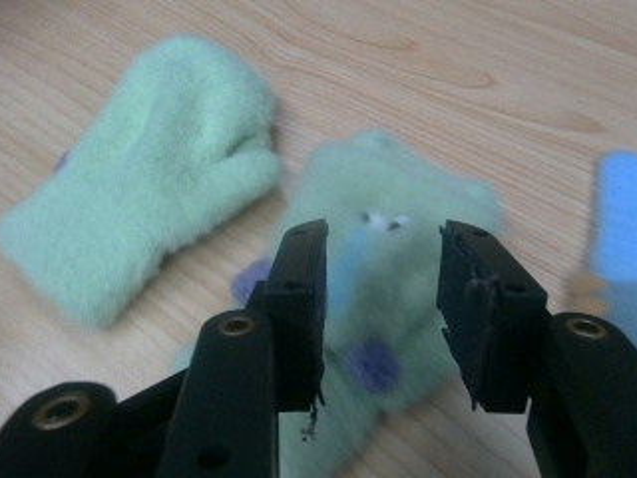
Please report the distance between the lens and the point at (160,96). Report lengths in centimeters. 16.8
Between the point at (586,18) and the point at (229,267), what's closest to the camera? point at (229,267)
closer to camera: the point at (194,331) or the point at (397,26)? point at (194,331)
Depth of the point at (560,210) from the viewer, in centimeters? 16.2
